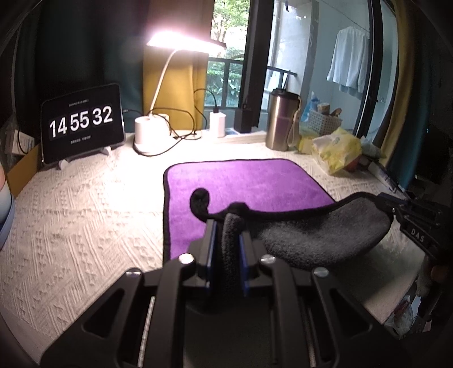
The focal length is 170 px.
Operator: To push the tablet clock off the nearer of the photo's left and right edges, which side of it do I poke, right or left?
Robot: right
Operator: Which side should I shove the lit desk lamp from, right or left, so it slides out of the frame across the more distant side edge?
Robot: left
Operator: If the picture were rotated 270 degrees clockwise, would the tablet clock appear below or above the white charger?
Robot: below
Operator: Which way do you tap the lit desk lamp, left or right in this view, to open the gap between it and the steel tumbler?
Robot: left
